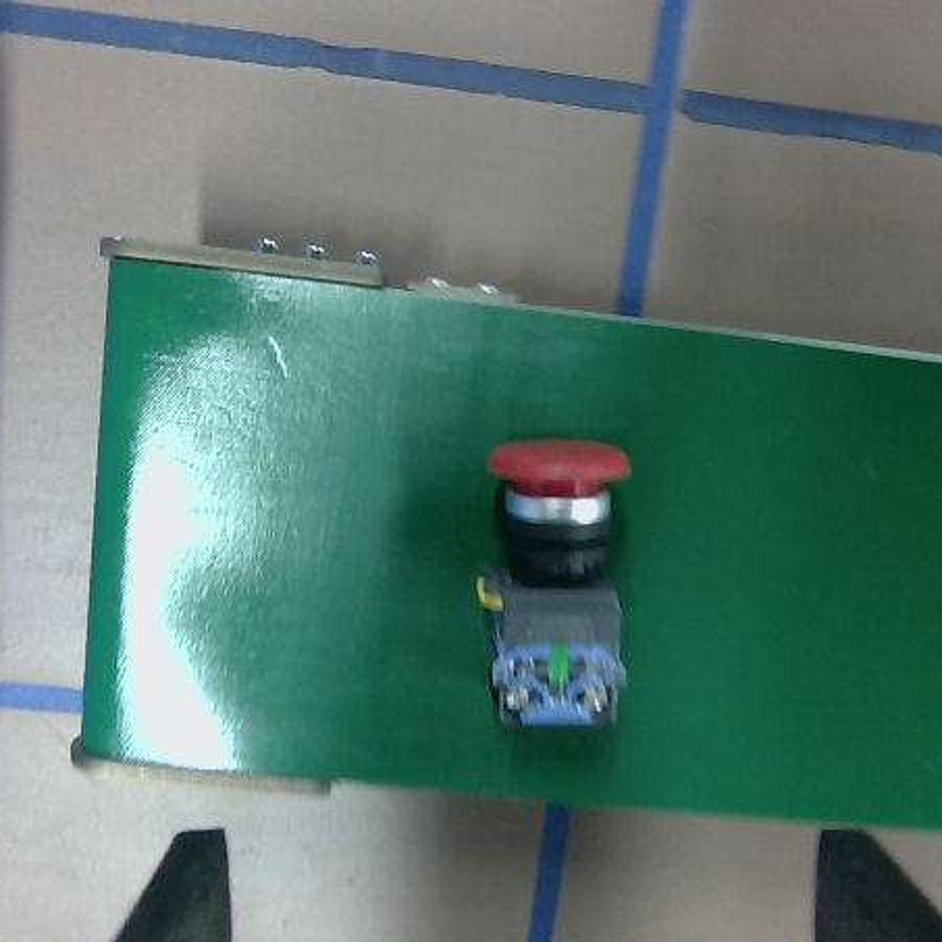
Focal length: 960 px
In camera coordinates, the red button has a depth of 279 millimetres.
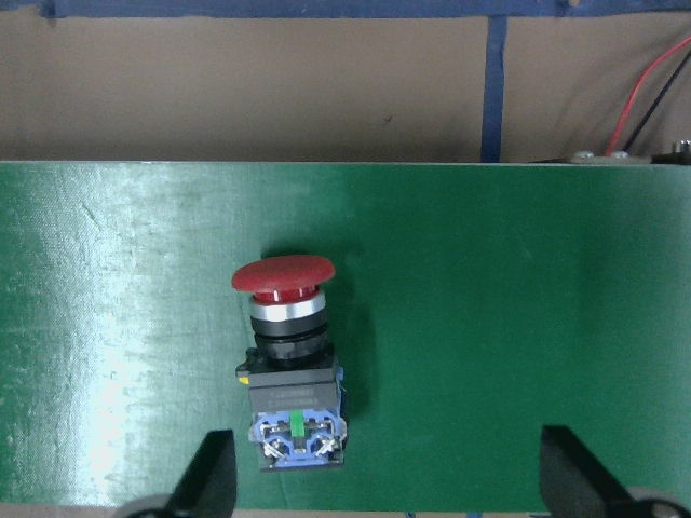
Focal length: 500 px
In camera coordinates, the red button has a depth of 180 millimetres.
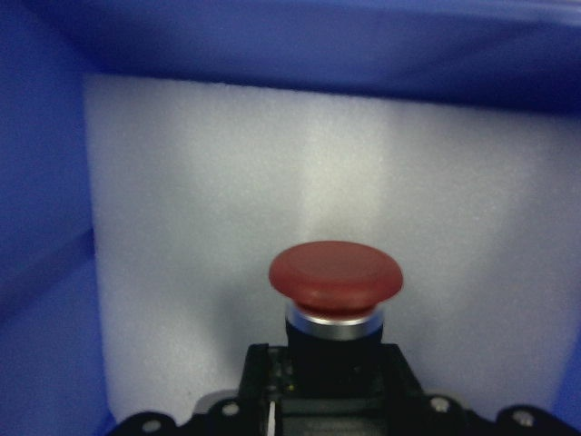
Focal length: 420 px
In camera coordinates, the red button has a depth of 120 millimetres.
